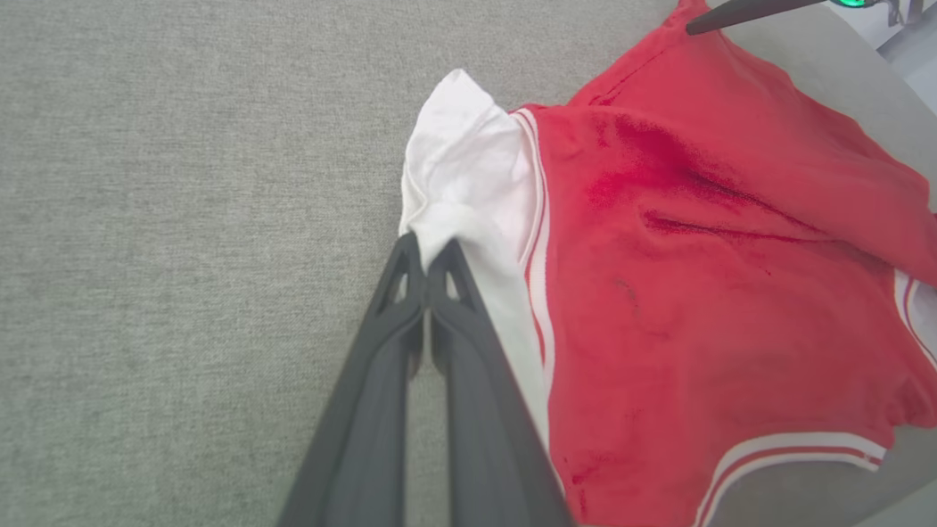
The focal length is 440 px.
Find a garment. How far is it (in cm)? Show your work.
Position in the image: (721, 281)
Endpoints: (605, 71), (846, 463)
Size in the image = √((846 - 605)² + (463 - 71)²) = 460 px
Actual size ≈ 24.5 cm
Depth = focal length × actual size / size in the image = 440 × 24.5 / 460 = 23.4 cm
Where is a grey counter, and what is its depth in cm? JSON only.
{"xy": [98, 175], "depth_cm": 16.9}
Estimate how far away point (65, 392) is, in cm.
13.7
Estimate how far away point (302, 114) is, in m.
0.21
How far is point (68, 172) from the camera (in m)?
0.17
